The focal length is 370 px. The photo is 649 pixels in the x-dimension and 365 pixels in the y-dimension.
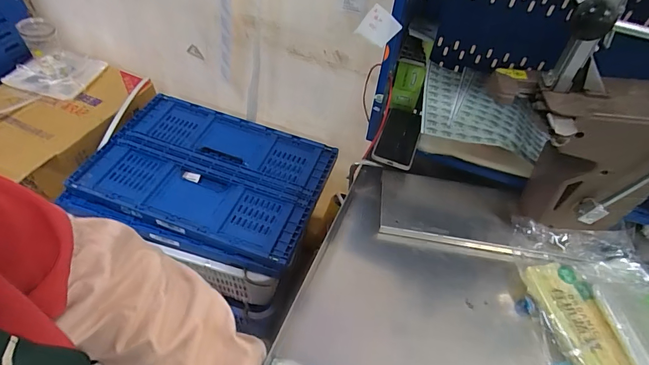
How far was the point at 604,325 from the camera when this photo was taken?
1.832ft

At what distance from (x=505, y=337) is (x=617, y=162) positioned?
30.0 cm

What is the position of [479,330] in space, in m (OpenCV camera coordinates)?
(0.242, 0.231, 0.580)

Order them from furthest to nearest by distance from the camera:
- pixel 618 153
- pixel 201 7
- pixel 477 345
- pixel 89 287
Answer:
pixel 201 7 > pixel 477 345 > pixel 618 153 > pixel 89 287

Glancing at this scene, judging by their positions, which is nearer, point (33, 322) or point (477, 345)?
point (33, 322)

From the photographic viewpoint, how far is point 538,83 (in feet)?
1.655

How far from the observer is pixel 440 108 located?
0.725m

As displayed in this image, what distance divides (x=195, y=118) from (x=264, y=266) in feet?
1.669

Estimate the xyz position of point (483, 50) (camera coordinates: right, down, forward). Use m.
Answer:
(0.333, -0.275, 0.776)

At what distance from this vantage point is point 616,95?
0.481 meters

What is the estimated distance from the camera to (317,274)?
616 mm

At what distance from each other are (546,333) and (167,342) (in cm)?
53.3

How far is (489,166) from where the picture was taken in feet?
2.354

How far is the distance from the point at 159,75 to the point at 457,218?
0.962 meters

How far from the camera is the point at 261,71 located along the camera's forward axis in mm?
1040

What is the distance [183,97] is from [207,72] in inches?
5.49

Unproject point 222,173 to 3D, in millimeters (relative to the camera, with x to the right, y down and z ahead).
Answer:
(-271, -25, 991)

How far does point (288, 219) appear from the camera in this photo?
916 millimetres

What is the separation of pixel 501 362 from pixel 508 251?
0.188 metres

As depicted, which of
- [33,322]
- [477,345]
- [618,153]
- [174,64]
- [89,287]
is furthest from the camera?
[174,64]

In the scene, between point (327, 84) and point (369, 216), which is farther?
point (327, 84)

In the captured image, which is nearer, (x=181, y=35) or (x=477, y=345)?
(x=477, y=345)

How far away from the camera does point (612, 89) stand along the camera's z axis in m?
0.490
